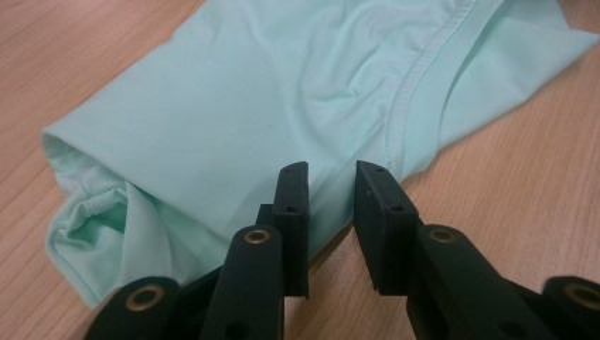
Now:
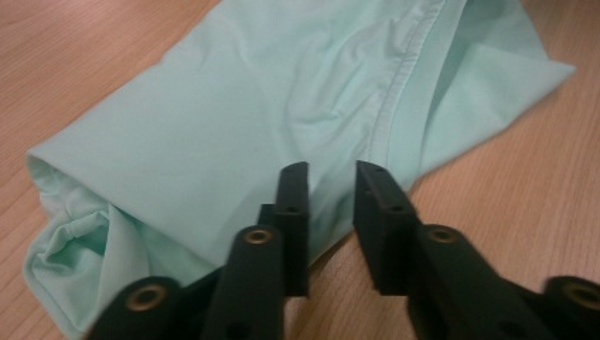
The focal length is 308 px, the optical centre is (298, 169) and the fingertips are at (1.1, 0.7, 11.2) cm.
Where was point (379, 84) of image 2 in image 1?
[400, 62]
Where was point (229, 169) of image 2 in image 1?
[242, 148]
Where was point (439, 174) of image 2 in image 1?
[457, 149]
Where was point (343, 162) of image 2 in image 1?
[359, 140]
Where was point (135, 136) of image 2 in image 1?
[147, 115]
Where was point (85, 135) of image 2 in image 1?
[97, 114]
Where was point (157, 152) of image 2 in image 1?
[170, 130]
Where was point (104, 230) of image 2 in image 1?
[122, 207]
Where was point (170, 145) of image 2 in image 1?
[183, 123]
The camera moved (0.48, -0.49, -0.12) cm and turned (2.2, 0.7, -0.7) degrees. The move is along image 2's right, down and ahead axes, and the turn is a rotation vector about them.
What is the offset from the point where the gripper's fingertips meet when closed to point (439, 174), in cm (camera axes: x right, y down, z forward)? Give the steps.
Match in image 1: (457, 149)
Lens distortion: small
With the camera's turn undone = (457, 149) rotated by (-2.2, -0.7, 0.7) degrees = (452, 163)
Disparity in x = 452 - 439 = 13 px
Pixels from centre = 452 - 298 = 154 px
Depth = (focal length · move right - pixels from centre · move ahead) / disparity = (308 · 0.48 - 154 · (-0.12)) / 13 = (147.84 - (-18.48)) / 13 = 166.32 / 13 = 12.8 cm
Right of the camera = (x - centre x) · depth / focal length = (439 - 298) · 12.8 / 308 = 5.9 cm
Down from the camera = (y - centre y) · depth / focal length = (174 - 169) · 12.8 / 308 = 0.2 cm
Offset = (right, down, depth) - fingertips = (5.9, 0.2, 12.8) - (1.1, 0.7, 11.2) = (4.8, -0.5, 1.6) cm
Between the fingers? no
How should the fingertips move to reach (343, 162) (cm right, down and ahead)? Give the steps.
Match in image 1: (359, 140)
Lens distortion: small
With the camera's turn undone = (359, 140) rotated by (-2.2, -0.7, 0.7) degrees = (355, 153)
Disparity in x = 355 - 343 = 12 px
Pixels from centre = 355 - 298 = 57 px
Depth = (focal length · move right - pixels from centre · move ahead) / disparity = (308 · 0.48 - 57 · (-0.12)) / 12 = (147.84 - (-6.84)) / 12 = 154.68 / 12 = 12.9 cm
Right of the camera = (x - centre x) · depth / focal length = (343 - 298) · 12.9 / 308 = 1.9 cm
Down from the camera = (y - centre y) · depth / focal length = (162 - 169) · 12.9 / 308 = -0.3 cm
Offset = (right, down, depth) - fingertips = (1.9, -0.3, 12.9) - (1.1, 0.7, 11.2) = (0.8, -1.0, 1.7) cm
Between the fingers? no
